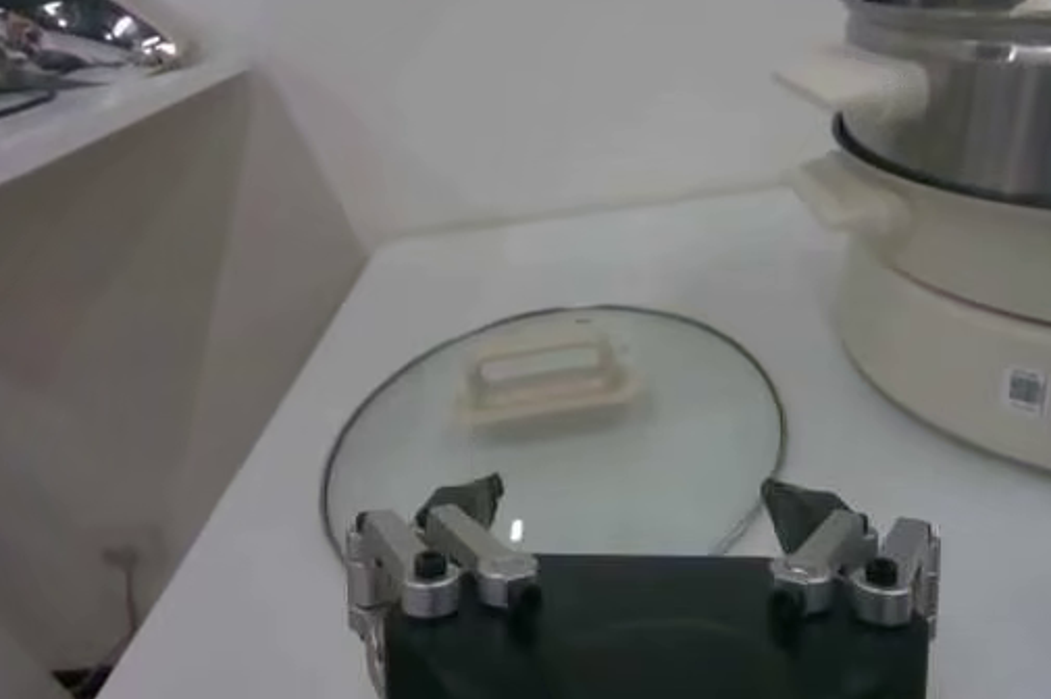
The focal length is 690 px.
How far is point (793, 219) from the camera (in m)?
0.634
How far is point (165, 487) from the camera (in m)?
0.919
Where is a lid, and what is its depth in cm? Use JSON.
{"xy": [610, 404], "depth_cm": 40.2}
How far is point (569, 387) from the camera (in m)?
0.408
